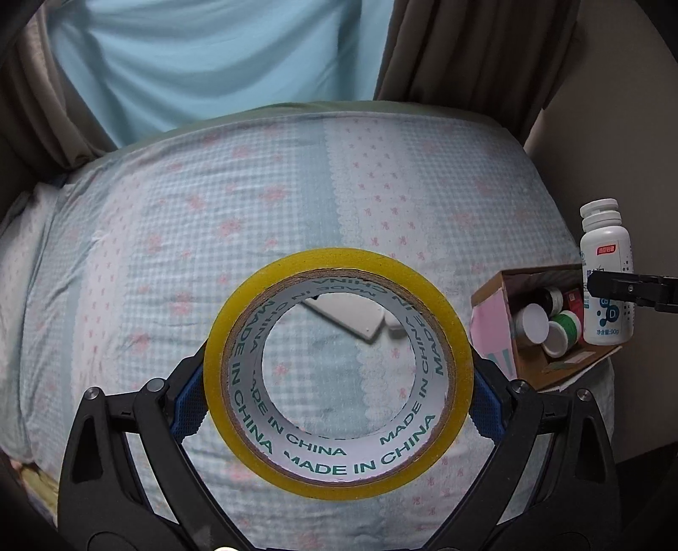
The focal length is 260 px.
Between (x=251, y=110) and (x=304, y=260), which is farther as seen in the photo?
(x=251, y=110)

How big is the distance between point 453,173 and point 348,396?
484 millimetres

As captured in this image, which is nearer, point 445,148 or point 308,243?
point 308,243

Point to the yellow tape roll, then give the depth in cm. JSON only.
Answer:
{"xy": [338, 356], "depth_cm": 35.4}

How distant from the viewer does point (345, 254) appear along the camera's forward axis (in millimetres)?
87

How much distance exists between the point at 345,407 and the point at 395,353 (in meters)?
0.11

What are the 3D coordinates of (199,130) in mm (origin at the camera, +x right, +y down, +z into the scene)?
(-363, -335, 549)

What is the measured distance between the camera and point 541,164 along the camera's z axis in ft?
2.23

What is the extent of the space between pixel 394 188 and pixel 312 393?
0.39 meters

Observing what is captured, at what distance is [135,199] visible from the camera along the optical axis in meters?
0.47

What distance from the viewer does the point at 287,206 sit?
0.46 meters

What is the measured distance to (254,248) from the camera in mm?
423

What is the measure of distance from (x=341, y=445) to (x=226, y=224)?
0.43 meters

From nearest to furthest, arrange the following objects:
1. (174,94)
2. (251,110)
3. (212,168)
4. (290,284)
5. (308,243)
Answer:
1. (290,284)
2. (308,243)
3. (212,168)
4. (251,110)
5. (174,94)

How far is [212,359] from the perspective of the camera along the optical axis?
79 mm

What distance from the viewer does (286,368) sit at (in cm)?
34.3

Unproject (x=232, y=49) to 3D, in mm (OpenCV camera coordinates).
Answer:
(-345, -682, 587)

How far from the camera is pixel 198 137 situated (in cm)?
54.4

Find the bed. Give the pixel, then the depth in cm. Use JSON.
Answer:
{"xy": [170, 237], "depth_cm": 43.0}
